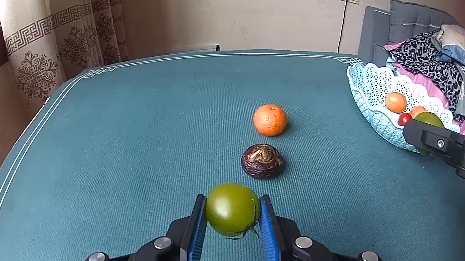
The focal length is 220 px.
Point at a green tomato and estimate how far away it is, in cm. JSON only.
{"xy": [232, 206], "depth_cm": 10.5}
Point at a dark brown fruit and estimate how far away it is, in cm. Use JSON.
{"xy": [262, 161], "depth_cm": 21.0}
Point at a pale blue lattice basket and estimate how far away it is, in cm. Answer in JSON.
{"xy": [372, 82], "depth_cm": 33.2}
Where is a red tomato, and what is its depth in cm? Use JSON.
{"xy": [401, 116], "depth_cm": 26.4}
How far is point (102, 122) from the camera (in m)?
0.285
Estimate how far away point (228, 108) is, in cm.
31.0
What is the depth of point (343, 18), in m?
1.279
